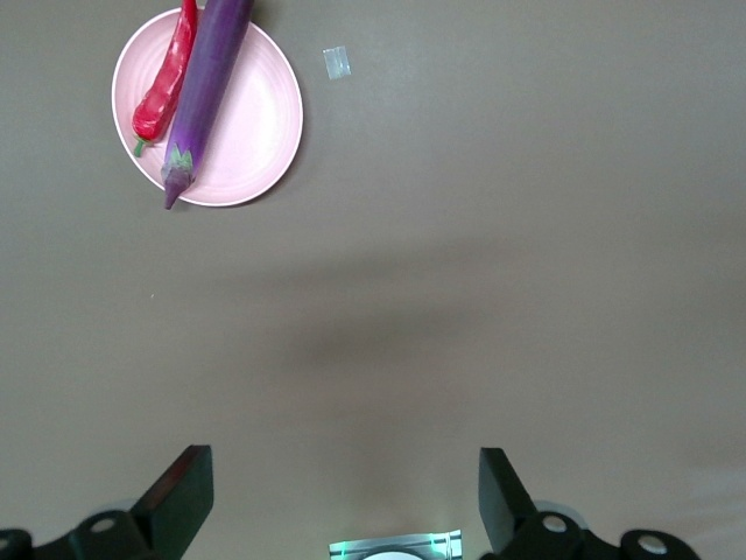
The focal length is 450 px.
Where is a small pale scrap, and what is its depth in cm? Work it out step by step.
Location: (335, 62)
Opposite edges: (333, 48), (340, 77)
Apparent size = sqrt((340 - 333)^2 + (77 - 48)^2) = 30 px
Physical size: about 3.1 cm
Depth = focal length * physical size / apparent size = 450 * 3.1 / 30 = 46.5 cm
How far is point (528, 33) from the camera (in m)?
0.49
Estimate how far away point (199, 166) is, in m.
0.48
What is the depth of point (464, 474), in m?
0.64
